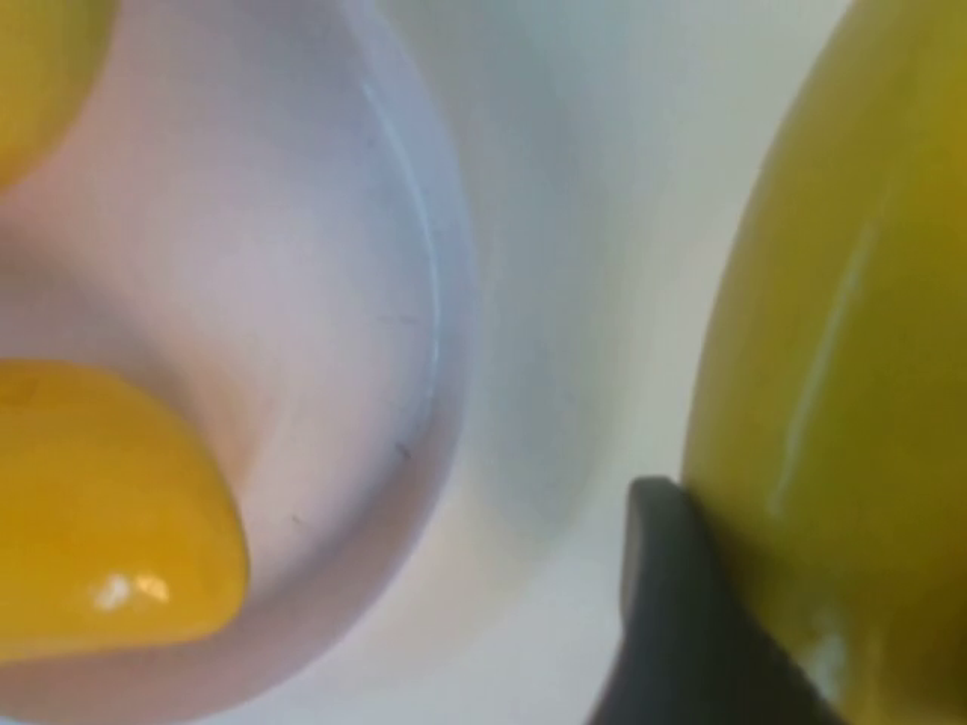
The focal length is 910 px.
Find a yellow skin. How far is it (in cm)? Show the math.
Location: (123, 542)
Edge pixels: (123, 382), (123, 647)
Size in pixels = 647 - 382 = 265 px
Real size ≈ 5.2 cm
Distance = focal length · real size / size in pixels = 910 · 5.2 / 265 = 17.9 cm
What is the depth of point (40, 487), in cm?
17.4
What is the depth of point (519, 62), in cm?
19.7
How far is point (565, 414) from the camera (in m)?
0.207
